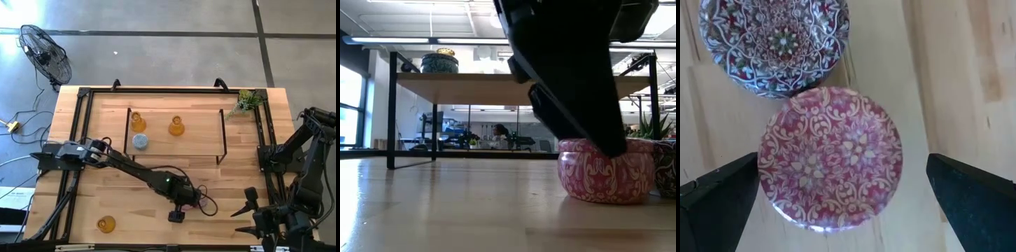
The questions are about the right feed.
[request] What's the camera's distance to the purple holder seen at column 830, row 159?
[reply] I'd estimate 0.093 metres.
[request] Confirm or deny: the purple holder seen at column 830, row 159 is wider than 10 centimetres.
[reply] no
